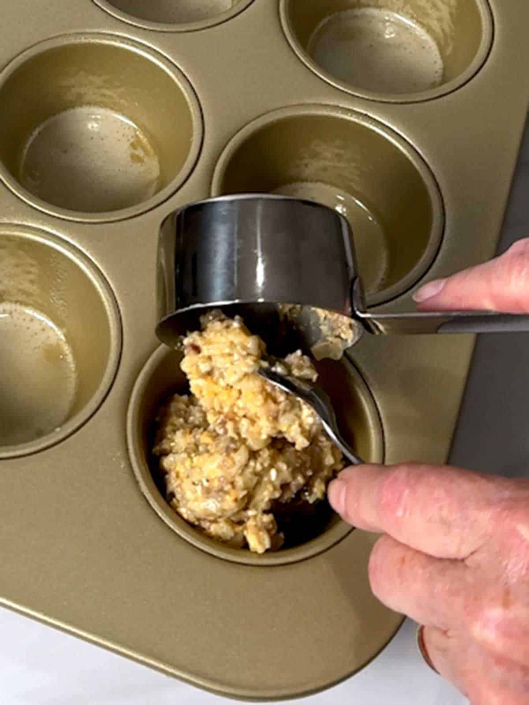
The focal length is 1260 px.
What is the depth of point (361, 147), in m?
0.440
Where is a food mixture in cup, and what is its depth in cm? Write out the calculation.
Location: (240, 438)
Opposite edges: (217, 311), (257, 552)
Apparent size = √((257 - 217)² + (552 - 311)²) = 244 px
Actual size ≈ 6.9 cm
Depth = focal length · actual size / apparent size = 1260 · 6.9 / 244 = 35.6 cm
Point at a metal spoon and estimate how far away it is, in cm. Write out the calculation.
Location: (315, 404)
Opposite edges: (269, 367), (363, 461)
Apparent size = √((363 - 269)² + (461 - 367)²) = 133 px
Actual size ≈ 3.7 cm
Depth = focal length · actual size / apparent size = 1260 · 3.7 / 133 = 35.1 cm
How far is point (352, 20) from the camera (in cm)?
50.1
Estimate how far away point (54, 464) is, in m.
0.361
